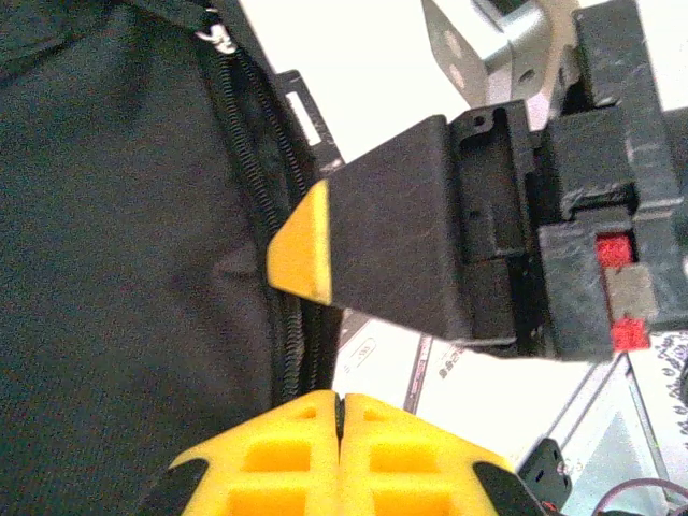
<question>What's the range from the camera to the spot at pixel (x=460, y=416), in millimeters?</question>
<answer>approx. 376 mm</answer>
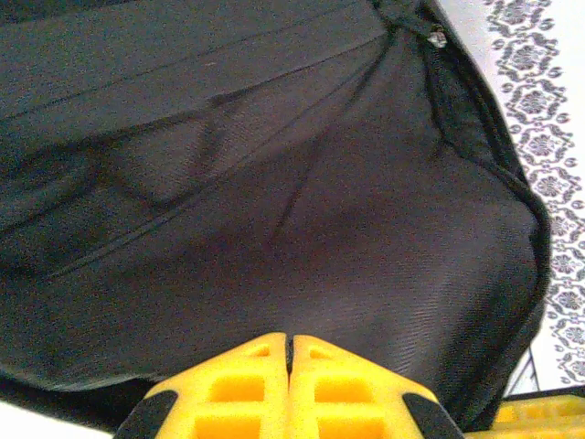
<question>What's the range from the camera to the spot at pixel (x=496, y=44), in millimeters?</question>
<answer>approx. 490 mm</answer>
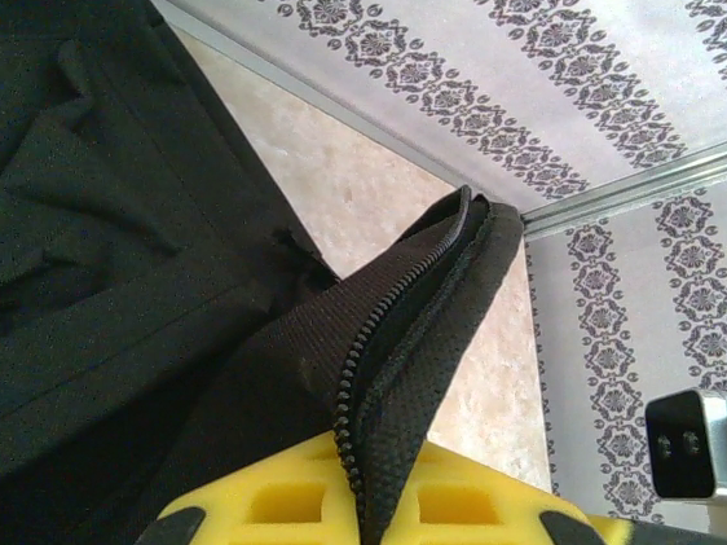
<question>What's the range from the camera to the spot at pixel (x=115, y=205), in millimeters?</question>
<answer>approx. 309 mm</answer>
